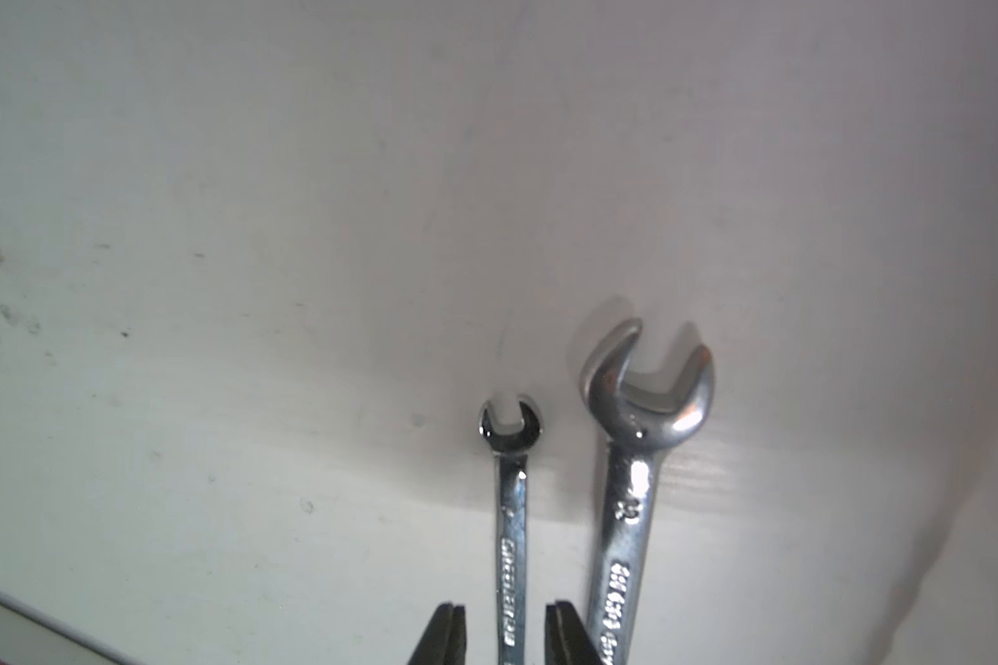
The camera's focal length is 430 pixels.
> How far from the tips of my gripper is the small wrench at (513, 551) (metres)? Answer in a sentence.
The distance from the fingertips to the small wrench at (513, 551) is 0.023 m.
